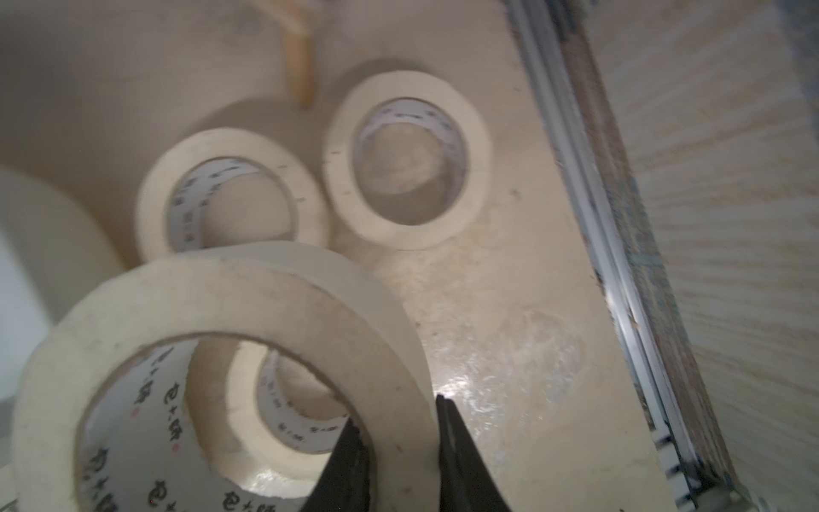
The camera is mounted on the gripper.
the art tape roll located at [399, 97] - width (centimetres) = 11.4
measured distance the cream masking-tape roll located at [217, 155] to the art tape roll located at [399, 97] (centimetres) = 12.5
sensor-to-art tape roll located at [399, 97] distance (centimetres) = 19.7
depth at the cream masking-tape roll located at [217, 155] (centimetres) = 18.6
